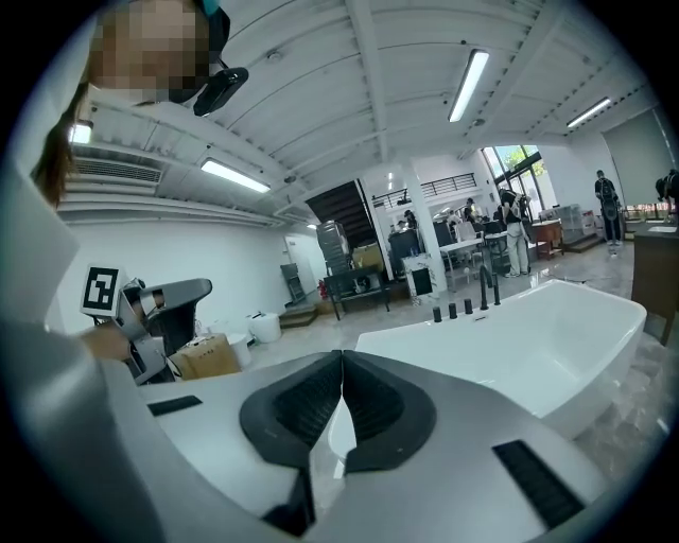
What distance is the point at x=255, y=224 from the camera at? Round it. Reply in plain English.
=> Roughly 3.7 m from the viewpoint.
Which of the point at x=205, y=265 and the point at x=410, y=347 is the camera farther from? Reply in plain English.
=> the point at x=205, y=265
Which of the two, the point at x=255, y=362 or the point at x=267, y=226, is further from the camera? Reply in plain English.
=> The point at x=267, y=226 lies farther out.
how far away is the point at x=447, y=232 from the camera in this shot
Round it. Reply in plain English.
=> I'd estimate 2.9 m.
The point at x=212, y=150 is less than 0.62 m from camera, true?
=> no
So how far is the point at x=410, y=347 from the point at x=255, y=224? Round it. Reply in plain English.
=> About 4.2 m.
How far from the point at x=205, y=265 is the point at x=447, y=232? Round it. Reply in plain English.
=> roughly 4.7 m
